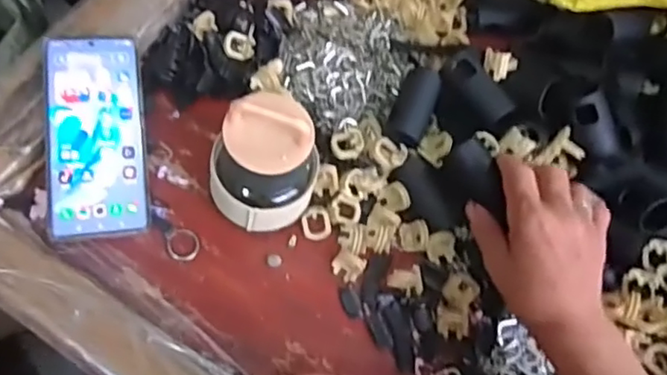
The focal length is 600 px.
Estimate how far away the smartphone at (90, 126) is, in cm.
47.9
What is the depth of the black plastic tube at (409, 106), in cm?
49.4
